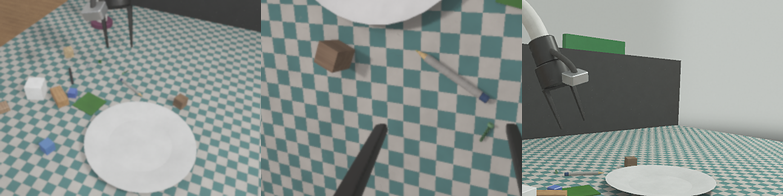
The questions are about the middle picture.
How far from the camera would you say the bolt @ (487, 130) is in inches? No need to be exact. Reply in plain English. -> It's about 9in away.
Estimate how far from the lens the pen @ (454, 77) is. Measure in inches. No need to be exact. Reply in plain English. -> The pen @ (454, 77) sits about 9in away.
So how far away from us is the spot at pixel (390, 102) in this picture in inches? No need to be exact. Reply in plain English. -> Approximately 12in.
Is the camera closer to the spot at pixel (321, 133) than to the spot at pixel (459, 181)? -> Nope
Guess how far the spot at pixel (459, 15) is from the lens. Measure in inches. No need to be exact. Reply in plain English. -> Roughly 9in.
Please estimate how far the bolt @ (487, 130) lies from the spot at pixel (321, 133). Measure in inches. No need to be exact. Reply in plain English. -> Just about 10in.
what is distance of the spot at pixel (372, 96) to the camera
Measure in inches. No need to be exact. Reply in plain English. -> It's about 12in away.
